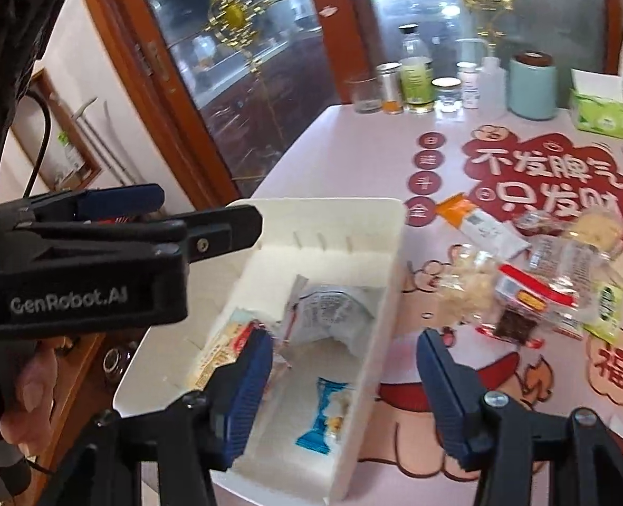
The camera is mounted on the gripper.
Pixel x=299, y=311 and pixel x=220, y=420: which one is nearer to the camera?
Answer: pixel x=220, y=420
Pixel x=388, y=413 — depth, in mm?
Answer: 271
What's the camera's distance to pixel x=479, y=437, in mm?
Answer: 65
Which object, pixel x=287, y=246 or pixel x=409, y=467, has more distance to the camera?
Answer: pixel x=287, y=246
